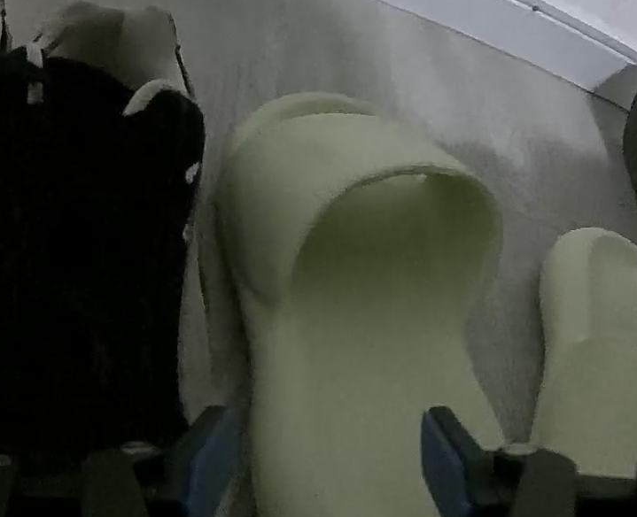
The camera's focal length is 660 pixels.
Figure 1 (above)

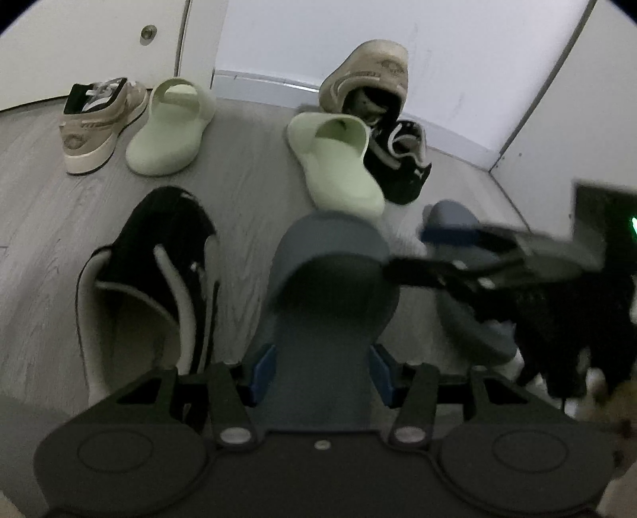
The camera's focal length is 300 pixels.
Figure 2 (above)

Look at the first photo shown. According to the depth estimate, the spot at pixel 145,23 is 254 mm from the camera.
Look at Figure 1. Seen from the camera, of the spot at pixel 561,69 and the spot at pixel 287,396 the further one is the spot at pixel 561,69.
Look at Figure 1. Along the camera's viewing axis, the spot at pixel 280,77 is 405 mm out.
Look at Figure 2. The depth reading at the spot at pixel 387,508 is 39 mm.
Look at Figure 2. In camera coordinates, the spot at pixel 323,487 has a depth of 45 mm.
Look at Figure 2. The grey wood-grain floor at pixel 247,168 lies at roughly 364 mm from the camera.
